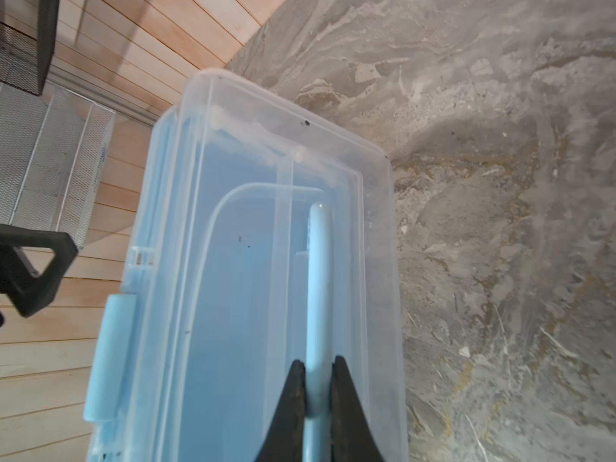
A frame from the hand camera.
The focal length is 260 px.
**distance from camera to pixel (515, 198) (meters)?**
about 0.16 m

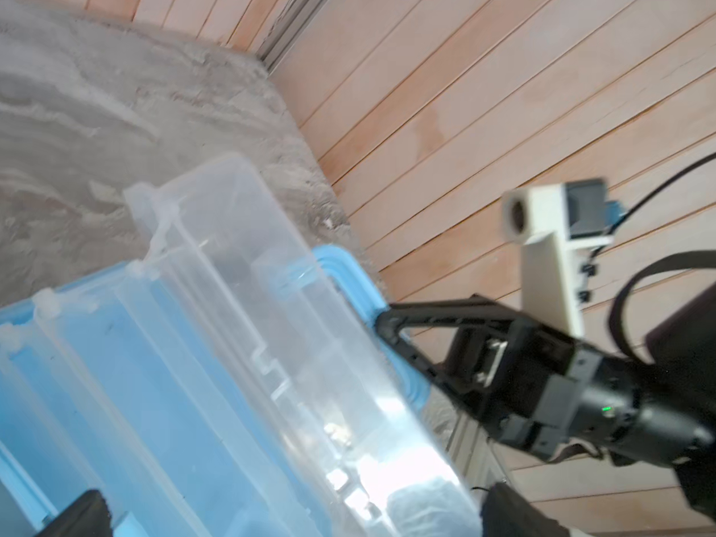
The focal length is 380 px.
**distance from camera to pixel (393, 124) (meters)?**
about 0.71 m

